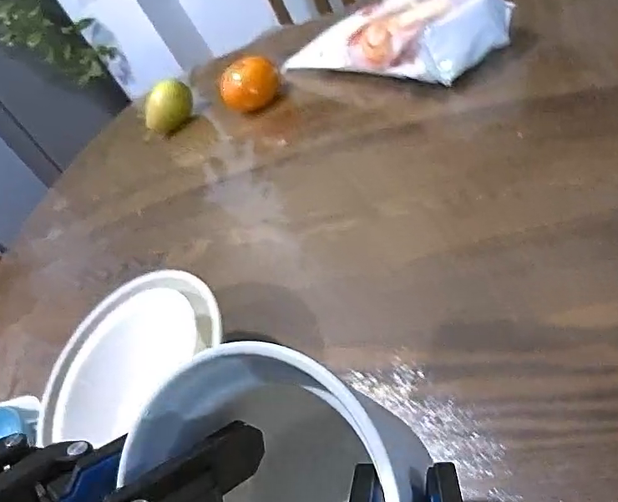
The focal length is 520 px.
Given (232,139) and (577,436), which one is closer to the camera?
(577,436)

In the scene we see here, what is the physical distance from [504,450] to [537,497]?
0.085 ft

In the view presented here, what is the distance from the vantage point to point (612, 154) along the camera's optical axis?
10.94 inches

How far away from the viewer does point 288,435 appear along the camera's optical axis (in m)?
0.15

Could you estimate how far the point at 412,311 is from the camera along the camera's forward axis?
0.27 m

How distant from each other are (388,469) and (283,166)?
35.0cm

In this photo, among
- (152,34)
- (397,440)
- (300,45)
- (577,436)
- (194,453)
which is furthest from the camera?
(152,34)

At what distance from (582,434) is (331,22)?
0.58 metres

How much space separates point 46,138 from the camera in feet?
4.30

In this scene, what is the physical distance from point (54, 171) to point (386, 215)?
4.213ft

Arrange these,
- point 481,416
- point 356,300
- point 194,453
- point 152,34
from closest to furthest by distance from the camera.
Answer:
point 194,453 → point 481,416 → point 356,300 → point 152,34

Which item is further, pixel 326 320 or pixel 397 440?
pixel 326 320

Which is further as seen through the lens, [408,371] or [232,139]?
[232,139]

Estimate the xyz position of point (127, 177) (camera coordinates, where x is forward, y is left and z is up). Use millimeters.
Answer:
(585, 216, 92)

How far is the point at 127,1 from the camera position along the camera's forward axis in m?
1.31

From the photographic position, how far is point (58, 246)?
0.56 metres

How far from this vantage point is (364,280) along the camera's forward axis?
0.30m

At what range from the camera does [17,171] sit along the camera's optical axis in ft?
4.12

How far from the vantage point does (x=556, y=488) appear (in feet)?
0.57

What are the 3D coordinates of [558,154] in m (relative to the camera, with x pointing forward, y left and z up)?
(0.297, -0.154, 0.066)

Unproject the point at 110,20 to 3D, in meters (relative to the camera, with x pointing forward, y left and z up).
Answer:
(1.358, 0.608, 0.701)

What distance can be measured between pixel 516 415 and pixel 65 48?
155.0 cm

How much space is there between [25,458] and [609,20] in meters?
0.52
